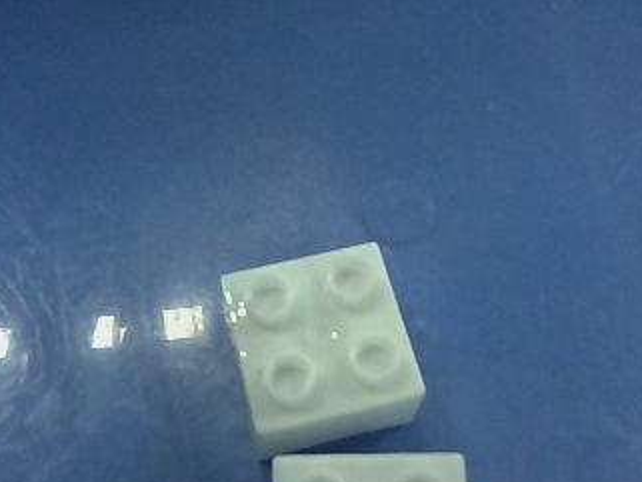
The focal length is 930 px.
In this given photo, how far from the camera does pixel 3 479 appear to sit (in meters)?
0.179

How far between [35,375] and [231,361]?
0.130 ft

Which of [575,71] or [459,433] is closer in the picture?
[459,433]

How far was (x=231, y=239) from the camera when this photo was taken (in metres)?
0.205

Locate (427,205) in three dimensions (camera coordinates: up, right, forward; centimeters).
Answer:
(0.8, 2.4, 21.1)

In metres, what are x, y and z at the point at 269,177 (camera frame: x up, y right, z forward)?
(0.015, -0.012, 0.212)

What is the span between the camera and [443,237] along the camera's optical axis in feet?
0.681

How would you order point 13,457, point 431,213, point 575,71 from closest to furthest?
point 13,457 → point 431,213 → point 575,71

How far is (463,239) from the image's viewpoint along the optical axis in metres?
0.207

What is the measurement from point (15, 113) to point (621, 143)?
143 millimetres

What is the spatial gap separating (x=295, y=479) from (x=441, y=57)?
12.0 centimetres

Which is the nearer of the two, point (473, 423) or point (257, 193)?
point (473, 423)

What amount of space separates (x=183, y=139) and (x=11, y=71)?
0.046 meters

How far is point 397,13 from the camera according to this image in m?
0.236

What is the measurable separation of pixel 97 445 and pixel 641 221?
0.128m

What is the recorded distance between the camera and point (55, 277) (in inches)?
7.81

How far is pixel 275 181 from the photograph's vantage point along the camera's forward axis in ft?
0.695

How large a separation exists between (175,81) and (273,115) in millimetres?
26

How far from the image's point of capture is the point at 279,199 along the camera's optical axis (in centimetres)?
21.0

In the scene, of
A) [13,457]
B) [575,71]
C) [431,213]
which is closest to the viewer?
[13,457]

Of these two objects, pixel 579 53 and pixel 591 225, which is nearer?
pixel 591 225

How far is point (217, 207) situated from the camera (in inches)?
8.19

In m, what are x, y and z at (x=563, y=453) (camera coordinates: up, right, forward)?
(-0.042, 0.048, 0.187)
